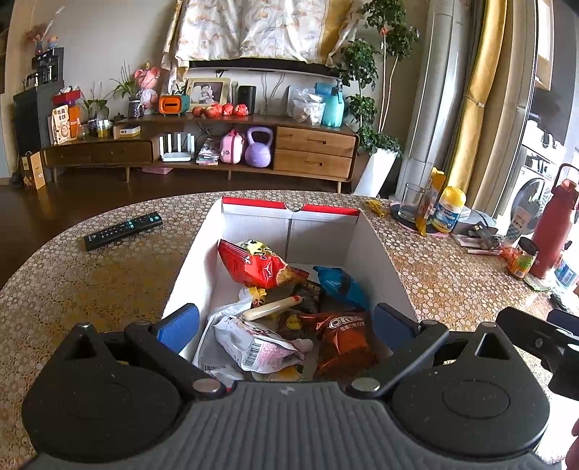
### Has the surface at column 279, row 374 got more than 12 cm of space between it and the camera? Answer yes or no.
Yes

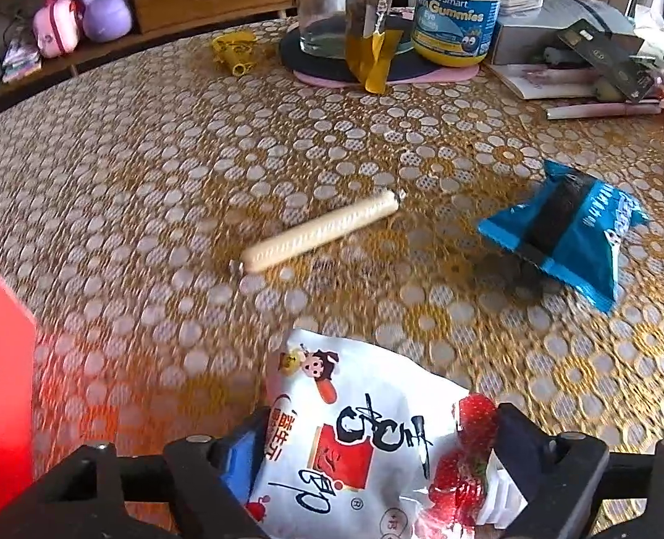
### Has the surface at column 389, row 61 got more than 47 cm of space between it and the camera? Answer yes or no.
No

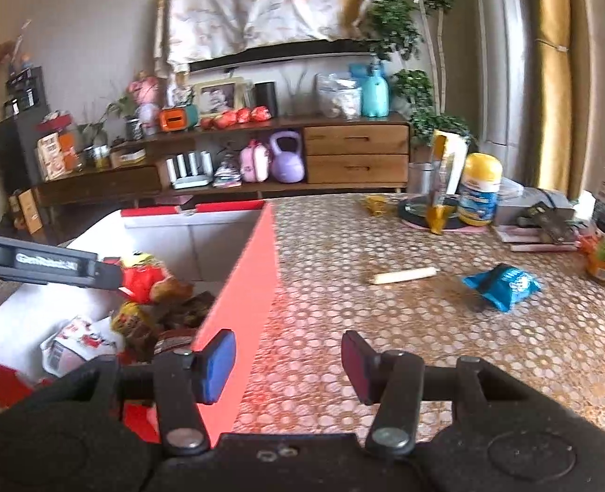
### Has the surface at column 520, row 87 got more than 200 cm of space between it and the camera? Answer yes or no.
No

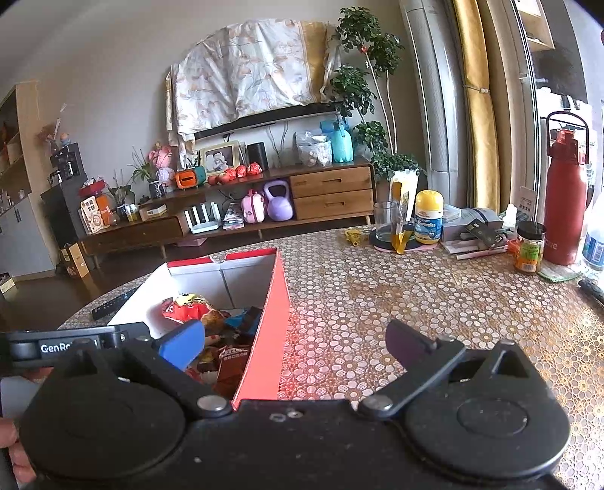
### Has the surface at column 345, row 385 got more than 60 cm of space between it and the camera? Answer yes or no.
No

